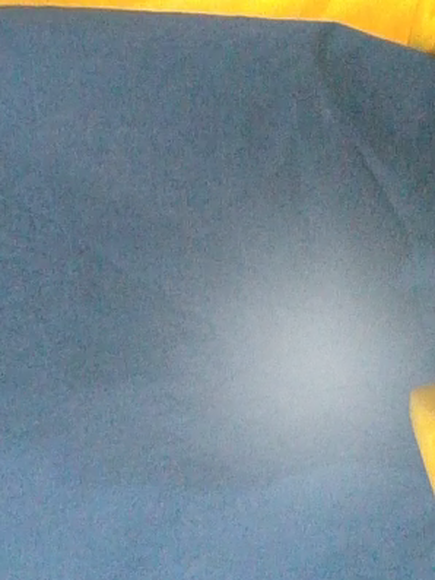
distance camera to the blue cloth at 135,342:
9.4 cm.
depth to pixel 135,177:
8.6 cm.
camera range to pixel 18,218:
8.7 cm.
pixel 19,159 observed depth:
8.4 cm.
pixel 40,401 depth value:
9.6 cm.
